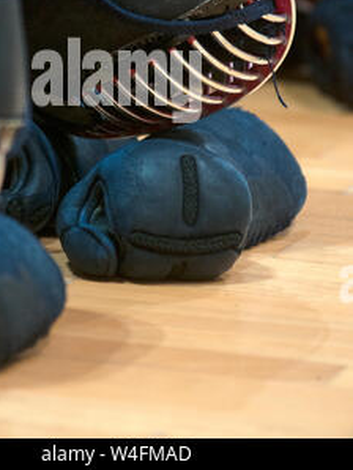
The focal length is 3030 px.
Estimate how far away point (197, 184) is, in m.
2.10
